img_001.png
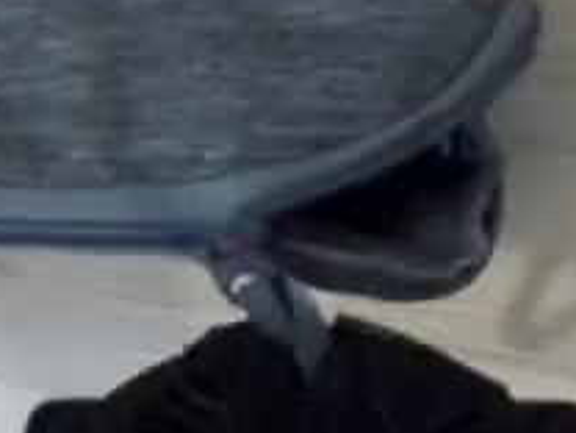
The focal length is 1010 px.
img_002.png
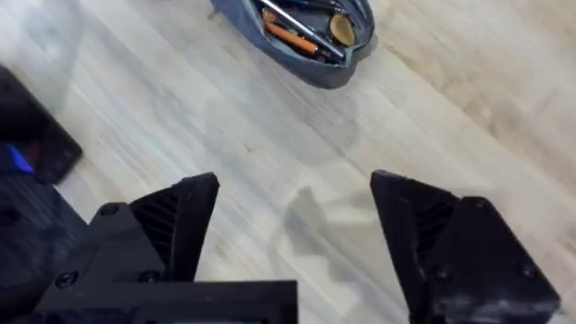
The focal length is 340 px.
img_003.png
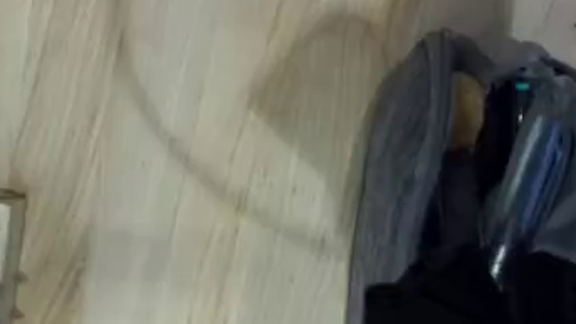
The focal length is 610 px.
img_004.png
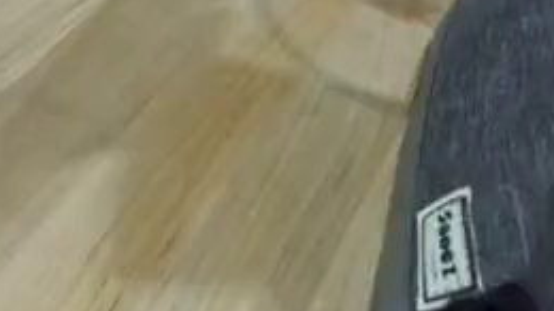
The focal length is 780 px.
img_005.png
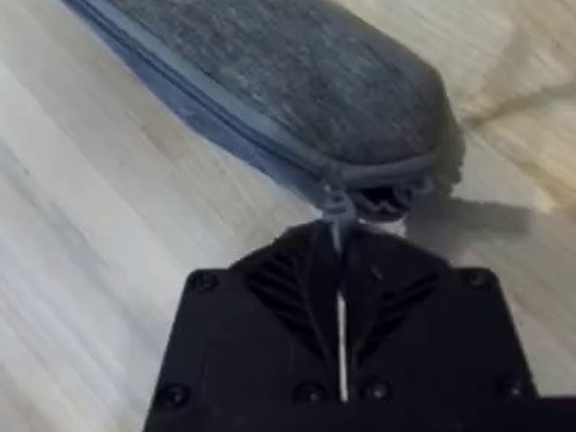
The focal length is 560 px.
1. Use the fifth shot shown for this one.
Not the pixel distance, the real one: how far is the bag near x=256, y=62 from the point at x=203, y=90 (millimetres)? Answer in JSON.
{"value_mm": 25}
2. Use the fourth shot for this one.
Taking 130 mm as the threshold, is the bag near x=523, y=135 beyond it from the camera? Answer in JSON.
{"value": true}
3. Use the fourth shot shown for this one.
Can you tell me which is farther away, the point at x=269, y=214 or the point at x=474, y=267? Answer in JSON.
{"value": "point at x=269, y=214"}
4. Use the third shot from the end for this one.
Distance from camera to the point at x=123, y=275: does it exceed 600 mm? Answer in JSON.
{"value": false}
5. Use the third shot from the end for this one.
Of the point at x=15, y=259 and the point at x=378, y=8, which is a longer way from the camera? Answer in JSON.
{"value": "point at x=15, y=259"}
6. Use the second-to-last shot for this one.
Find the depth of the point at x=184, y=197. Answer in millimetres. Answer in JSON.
{"value_mm": 280}
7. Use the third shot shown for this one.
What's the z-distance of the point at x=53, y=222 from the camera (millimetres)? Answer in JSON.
{"value_mm": 349}
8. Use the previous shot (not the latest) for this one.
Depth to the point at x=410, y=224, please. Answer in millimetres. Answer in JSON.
{"value_mm": 239}
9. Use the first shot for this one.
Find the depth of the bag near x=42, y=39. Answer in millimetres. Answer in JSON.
{"value_mm": 228}
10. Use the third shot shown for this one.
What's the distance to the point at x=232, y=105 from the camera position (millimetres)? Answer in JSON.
{"value_mm": 320}
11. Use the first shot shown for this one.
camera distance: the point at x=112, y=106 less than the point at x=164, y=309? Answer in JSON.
{"value": true}
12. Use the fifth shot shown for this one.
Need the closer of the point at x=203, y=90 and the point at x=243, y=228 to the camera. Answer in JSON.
{"value": "point at x=203, y=90"}
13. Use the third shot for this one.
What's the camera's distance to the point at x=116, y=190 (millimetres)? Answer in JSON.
{"value_mm": 339}
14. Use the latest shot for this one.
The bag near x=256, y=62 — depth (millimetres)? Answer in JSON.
{"value_mm": 215}
